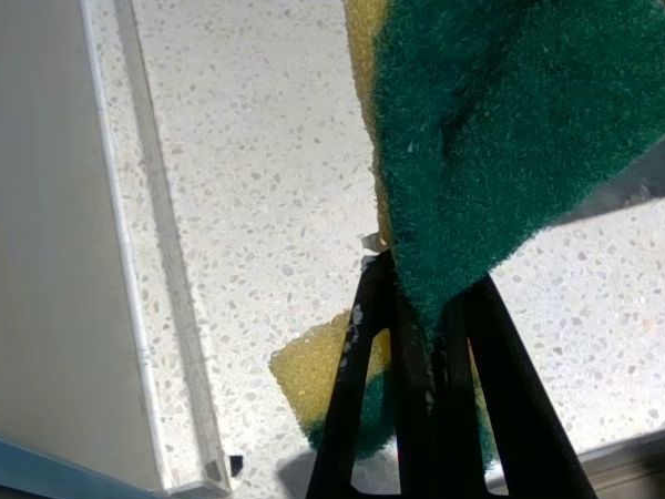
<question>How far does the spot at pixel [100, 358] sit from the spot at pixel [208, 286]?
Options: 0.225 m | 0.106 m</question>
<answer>0.106 m</answer>
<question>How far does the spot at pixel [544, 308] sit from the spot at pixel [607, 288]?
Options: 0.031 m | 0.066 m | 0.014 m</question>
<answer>0.031 m</answer>
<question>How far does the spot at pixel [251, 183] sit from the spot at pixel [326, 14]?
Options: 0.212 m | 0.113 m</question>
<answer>0.113 m</answer>
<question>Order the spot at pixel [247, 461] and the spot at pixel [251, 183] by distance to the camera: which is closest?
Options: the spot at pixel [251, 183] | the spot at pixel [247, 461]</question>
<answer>the spot at pixel [247, 461]</answer>
